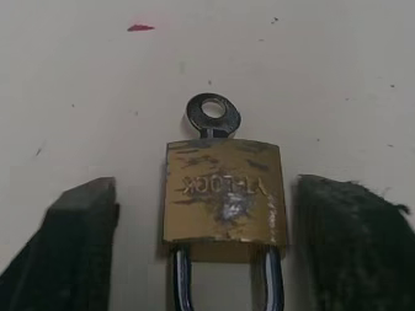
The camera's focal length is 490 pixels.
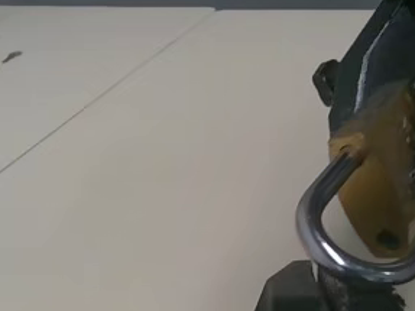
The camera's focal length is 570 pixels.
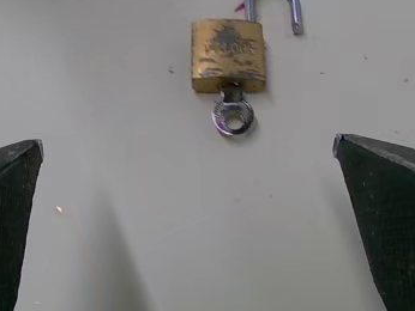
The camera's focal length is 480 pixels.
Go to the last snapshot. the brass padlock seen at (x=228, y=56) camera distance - 0.147m.
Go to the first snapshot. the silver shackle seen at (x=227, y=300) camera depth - 0.093m.
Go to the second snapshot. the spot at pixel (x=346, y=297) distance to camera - 0.074m.
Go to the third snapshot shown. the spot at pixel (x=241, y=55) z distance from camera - 0.148m.
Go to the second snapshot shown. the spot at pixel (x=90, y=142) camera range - 0.379m.
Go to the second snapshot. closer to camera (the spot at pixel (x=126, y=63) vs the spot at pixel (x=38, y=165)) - The spot at pixel (x=38, y=165).
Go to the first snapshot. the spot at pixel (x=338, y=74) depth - 0.128m.
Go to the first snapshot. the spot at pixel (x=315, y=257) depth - 0.096m.
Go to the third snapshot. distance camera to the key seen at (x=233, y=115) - 0.149m.
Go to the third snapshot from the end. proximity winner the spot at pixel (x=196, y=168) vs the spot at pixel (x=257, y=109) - The spot at pixel (x=196, y=168).
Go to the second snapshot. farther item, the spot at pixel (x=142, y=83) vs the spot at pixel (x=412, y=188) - The spot at pixel (x=142, y=83).
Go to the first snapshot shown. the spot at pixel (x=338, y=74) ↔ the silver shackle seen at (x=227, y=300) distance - 0.067m.
